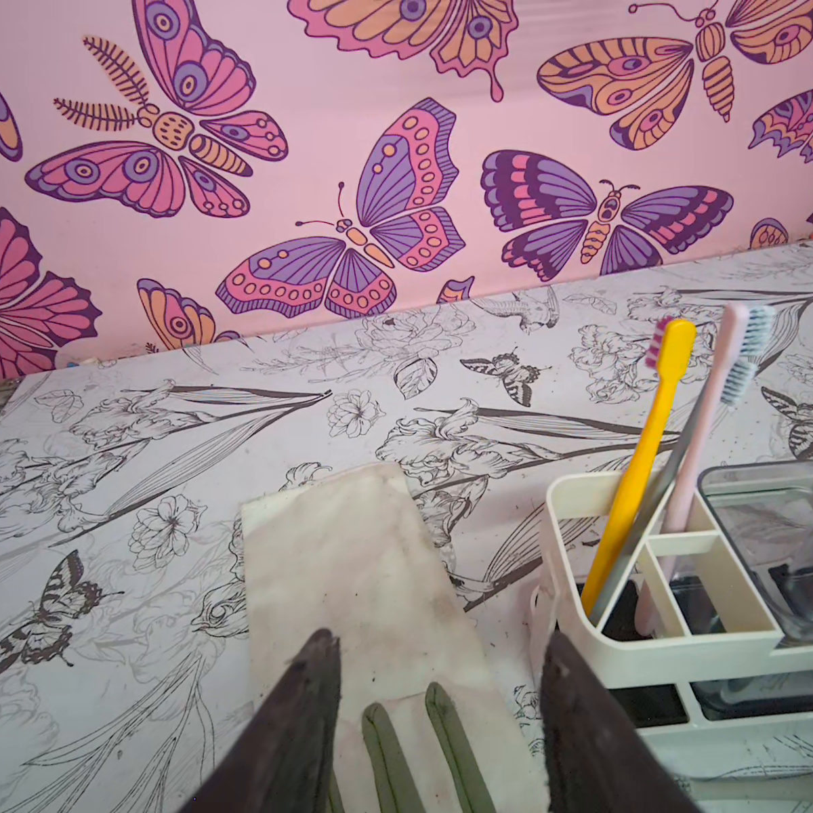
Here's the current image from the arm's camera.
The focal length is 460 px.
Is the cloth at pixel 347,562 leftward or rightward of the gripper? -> left
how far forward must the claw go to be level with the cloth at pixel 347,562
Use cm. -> 17.0 cm
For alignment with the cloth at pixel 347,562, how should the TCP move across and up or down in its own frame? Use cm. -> 6.5 cm to the left, 14.8 cm down
